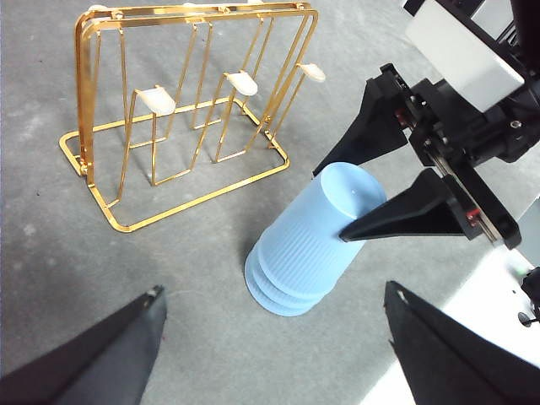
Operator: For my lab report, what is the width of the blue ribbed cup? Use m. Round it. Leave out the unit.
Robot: 0.07
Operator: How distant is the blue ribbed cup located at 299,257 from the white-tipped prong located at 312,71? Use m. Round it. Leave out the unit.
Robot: 0.18
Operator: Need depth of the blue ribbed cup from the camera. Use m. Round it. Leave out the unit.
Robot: 0.31
